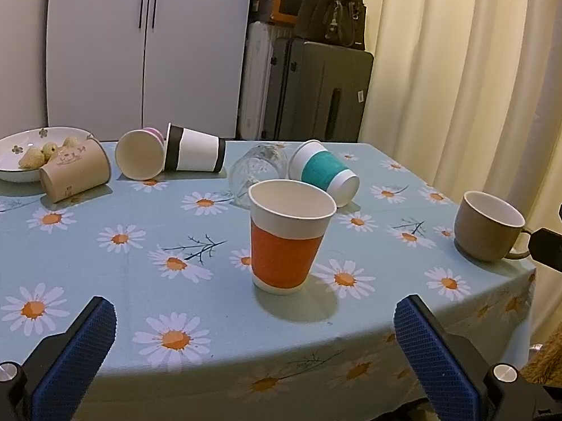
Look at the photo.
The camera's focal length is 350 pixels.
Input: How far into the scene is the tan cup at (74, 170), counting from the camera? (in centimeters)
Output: 40.9 cm.
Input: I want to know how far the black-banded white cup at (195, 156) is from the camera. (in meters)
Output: 0.518 m.
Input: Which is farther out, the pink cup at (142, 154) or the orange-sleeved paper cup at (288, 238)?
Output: The pink cup.
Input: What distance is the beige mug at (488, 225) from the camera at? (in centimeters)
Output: 37.2 cm.
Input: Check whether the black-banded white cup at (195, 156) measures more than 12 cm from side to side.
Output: Nope.
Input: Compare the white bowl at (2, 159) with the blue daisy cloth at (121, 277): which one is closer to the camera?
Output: The blue daisy cloth.
